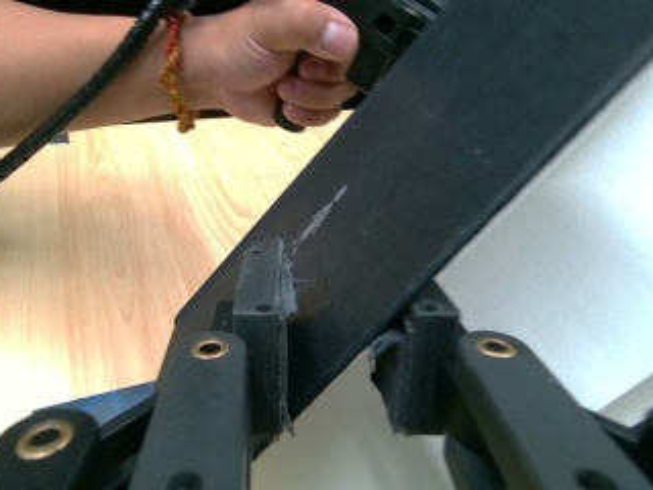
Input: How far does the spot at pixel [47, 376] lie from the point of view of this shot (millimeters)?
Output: The z-distance from the camera to the spot at pixel [47, 376] is 274 millimeters.
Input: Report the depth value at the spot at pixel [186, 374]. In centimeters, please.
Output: The camera is separated from the spot at pixel [186, 374] by 6.5 centimeters.
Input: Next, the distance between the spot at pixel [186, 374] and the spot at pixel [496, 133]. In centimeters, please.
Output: As the crow flies, the spot at pixel [186, 374] to the spot at pixel [496, 133] is 7.2 centimeters.
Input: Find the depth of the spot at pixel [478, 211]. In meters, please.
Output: The spot at pixel [478, 211] has a depth from the camera of 0.081 meters.
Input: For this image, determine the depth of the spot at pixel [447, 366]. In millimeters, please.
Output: The distance between the lens and the spot at pixel [447, 366] is 75 millimeters.
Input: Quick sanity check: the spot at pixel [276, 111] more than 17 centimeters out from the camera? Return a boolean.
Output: true
